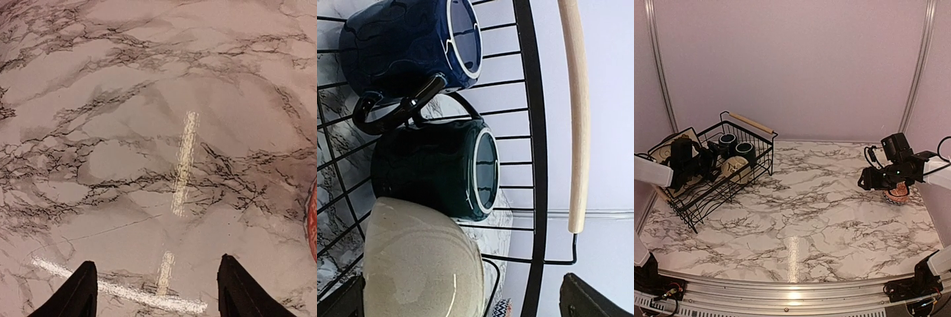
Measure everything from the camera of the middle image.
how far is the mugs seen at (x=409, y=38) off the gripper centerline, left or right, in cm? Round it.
The side-to-side move that centers the gripper on the mugs seen at (x=409, y=38) is 3 cm to the left.
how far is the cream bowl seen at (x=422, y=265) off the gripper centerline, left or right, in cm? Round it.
The side-to-side move that centers the gripper on the cream bowl seen at (x=422, y=265) is 2 cm to the left.
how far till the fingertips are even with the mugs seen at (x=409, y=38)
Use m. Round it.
The mugs seen at (x=409, y=38) lies ahead of the gripper tips, along the gripper axis, by 0.08 m.
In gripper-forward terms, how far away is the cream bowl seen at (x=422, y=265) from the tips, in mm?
In the gripper's forward direction, the gap from the tips to the cream bowl seen at (x=422, y=265) measures 19 mm.
